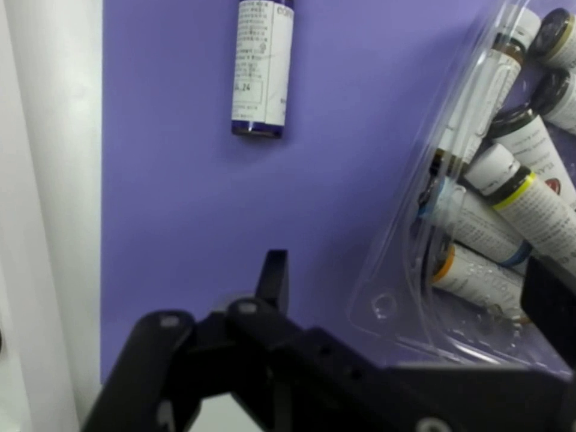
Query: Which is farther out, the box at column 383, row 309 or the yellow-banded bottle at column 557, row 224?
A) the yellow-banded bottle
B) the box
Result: B
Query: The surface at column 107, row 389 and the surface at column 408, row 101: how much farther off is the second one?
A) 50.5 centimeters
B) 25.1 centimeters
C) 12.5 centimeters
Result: C
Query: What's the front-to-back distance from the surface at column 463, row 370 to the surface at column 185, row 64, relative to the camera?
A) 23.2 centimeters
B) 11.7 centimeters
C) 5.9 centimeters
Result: B
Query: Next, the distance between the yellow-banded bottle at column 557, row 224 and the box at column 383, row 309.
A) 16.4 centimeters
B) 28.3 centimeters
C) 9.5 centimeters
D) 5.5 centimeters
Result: C
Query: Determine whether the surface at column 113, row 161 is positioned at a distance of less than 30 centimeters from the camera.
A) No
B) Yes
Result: B
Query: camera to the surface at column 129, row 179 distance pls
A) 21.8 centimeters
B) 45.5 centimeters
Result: A
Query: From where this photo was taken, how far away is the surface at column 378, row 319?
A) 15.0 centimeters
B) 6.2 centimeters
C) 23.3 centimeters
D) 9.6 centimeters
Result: C
